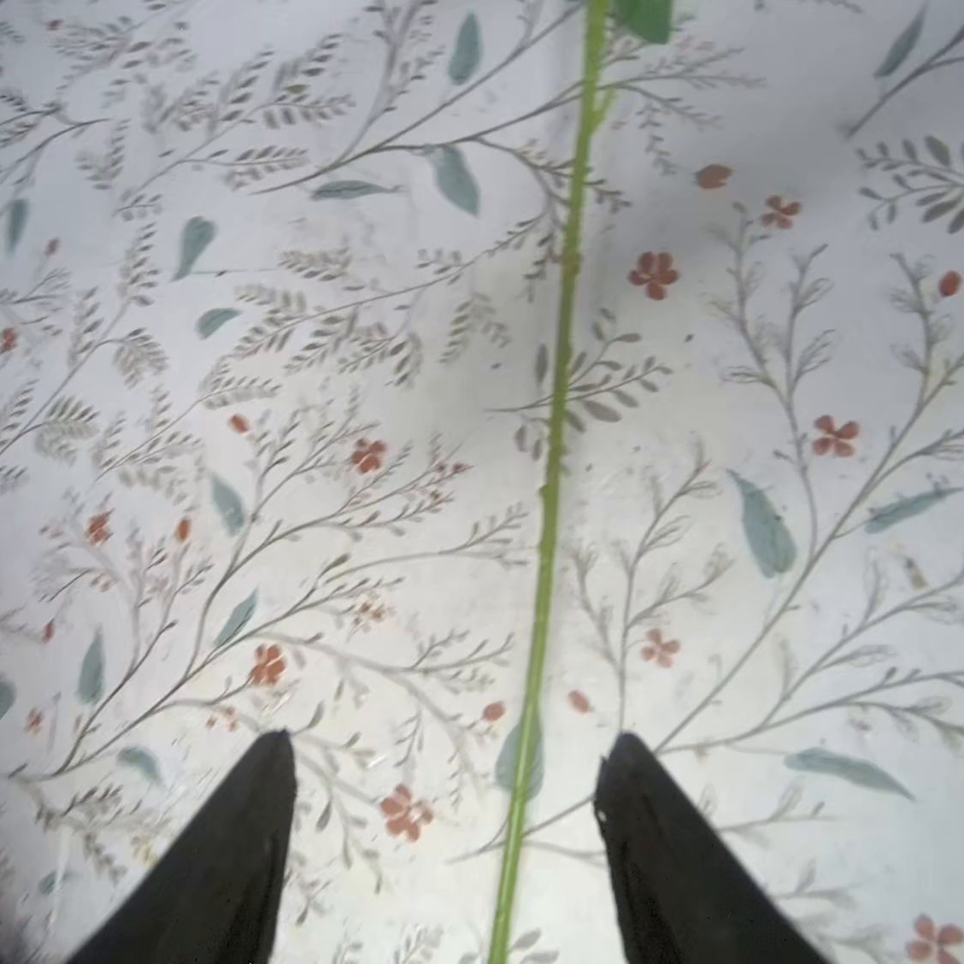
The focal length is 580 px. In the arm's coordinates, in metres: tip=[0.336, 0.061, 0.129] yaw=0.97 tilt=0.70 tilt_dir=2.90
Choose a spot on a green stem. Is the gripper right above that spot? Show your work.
Green stem: pixel (578, 203)
Where the gripper would land: (539, 648)
Gap right in the picture ≈ 0.022 m
Gap up in the picture ≈ 0.158 m
Picture right, in the arm's axes = (cos(yaw), sin(yaw)) = (cos(0.97), sin(0.97)) = (0.565, 0.825)
Picture up, in the arm's axes = (-sin(yaw), cos(yaw)) = (-0.825, 0.565)
Move = gap right × picture right + gap up × picture up = 0.022 × (0.565, 0.825) + 0.158 × (-0.825, 0.565) = (-0.118, 0.107) m
Target = tip + move = (0.336, 0.061) + (-0.118, 0.107) = (0.218, 0.168) m
Length of the move = √((-0.118)² + 0.107²) = 0.159 m
Lined up (within 0.02 m)? 0.159 ≥ 0.02, so no
